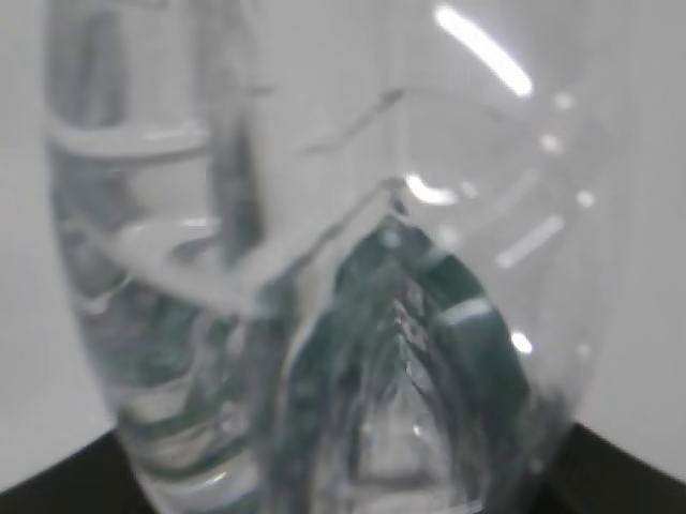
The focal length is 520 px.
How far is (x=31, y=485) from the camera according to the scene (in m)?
0.07

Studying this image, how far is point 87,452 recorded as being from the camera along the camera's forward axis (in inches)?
2.87

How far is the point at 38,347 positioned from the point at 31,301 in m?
0.02

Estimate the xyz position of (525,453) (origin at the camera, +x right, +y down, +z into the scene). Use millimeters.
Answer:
(25, 31, 75)

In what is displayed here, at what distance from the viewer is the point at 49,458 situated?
0.28 meters

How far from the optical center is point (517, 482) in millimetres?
74

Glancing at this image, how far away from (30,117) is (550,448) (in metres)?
0.27

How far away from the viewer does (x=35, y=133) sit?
10.07 inches

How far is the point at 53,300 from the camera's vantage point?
27.3cm

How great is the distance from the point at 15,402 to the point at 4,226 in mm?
84

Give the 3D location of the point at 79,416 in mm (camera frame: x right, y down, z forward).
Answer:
(-148, 99, 295)

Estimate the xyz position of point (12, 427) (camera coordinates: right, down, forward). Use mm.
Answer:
(-158, 90, 251)

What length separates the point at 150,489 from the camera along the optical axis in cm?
6.5

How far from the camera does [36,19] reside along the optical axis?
0.836 feet

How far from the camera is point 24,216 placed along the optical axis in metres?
0.25
